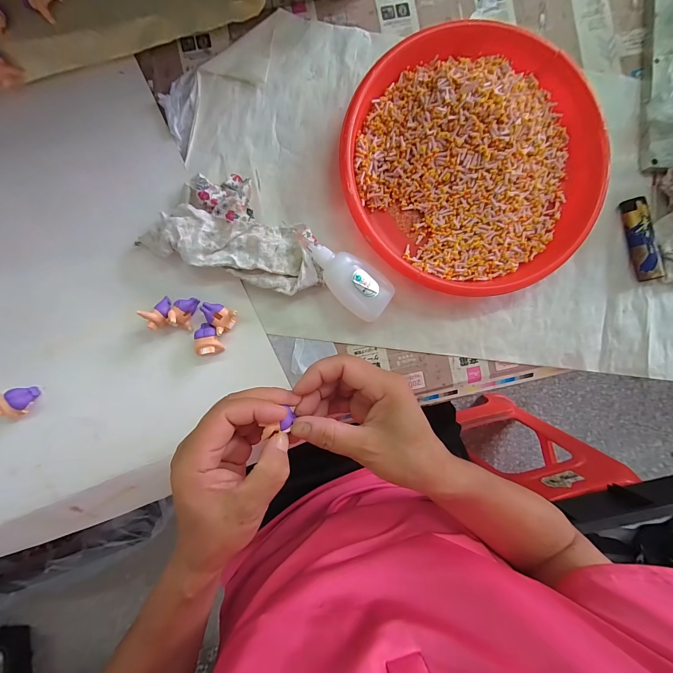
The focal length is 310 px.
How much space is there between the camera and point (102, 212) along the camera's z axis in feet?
0.93

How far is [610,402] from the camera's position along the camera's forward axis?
105.5cm

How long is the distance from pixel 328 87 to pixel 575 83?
221mm

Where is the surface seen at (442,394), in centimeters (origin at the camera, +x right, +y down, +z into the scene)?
(10.6, 5.9, 31.4)

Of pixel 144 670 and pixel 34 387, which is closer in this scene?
pixel 144 670

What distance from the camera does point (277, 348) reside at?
295mm

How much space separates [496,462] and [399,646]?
995mm

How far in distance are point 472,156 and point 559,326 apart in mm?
183

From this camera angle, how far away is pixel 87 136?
280 millimetres

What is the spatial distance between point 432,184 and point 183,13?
0.27 meters

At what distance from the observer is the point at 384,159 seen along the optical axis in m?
0.28

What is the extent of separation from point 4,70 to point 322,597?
1.650 feet

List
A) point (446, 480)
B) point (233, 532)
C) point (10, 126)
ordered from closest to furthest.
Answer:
point (233, 532) → point (446, 480) → point (10, 126)

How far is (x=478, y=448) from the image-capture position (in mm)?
1020

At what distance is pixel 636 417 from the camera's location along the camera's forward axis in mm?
1061

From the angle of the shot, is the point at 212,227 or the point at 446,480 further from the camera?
the point at 212,227

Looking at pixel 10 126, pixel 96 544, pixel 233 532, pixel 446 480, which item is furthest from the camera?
pixel 96 544

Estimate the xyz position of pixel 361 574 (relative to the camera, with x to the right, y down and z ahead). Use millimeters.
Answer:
(19, 187, 242)

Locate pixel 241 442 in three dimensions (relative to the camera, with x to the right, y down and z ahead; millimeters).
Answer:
(-75, 83, 240)

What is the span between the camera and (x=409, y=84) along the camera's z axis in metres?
0.29

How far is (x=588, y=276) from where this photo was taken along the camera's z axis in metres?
0.32

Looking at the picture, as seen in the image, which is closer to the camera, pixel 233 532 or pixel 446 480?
pixel 233 532

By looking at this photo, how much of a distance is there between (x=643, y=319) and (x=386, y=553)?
0.33 meters
